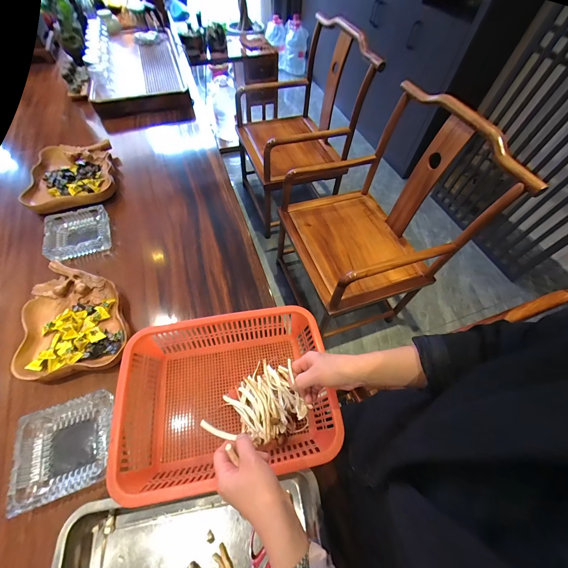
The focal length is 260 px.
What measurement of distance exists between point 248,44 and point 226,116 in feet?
1.617

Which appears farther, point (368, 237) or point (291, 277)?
point (291, 277)

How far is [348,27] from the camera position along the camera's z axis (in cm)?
110.7

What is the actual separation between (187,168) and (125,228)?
31.7 centimetres

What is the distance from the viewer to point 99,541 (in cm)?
41.1

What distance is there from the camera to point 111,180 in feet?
2.717

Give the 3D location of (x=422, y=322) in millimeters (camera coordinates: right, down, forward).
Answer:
(781, 216, 1453)

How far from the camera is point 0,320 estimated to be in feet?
1.944

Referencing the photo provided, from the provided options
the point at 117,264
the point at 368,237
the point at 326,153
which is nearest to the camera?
the point at 117,264

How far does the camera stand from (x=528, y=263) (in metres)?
1.571

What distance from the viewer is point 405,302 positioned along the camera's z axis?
50.46 inches

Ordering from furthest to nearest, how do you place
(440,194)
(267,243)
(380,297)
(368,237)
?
(440,194) > (267,243) > (368,237) > (380,297)

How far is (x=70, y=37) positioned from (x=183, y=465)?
186.3cm

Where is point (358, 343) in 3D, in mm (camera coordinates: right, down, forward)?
(394, 316, 1357)

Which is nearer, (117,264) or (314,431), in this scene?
(314,431)

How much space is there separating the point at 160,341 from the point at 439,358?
49.7 centimetres

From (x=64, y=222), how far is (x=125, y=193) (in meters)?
0.204

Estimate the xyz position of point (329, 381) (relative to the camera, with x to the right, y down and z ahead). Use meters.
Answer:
(0.066, 0.140, 0.372)

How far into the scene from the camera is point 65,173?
32.23 inches

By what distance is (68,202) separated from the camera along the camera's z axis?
0.761 meters

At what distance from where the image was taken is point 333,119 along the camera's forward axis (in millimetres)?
2491

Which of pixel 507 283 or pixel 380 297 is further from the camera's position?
pixel 507 283

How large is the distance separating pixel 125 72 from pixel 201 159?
120.1cm
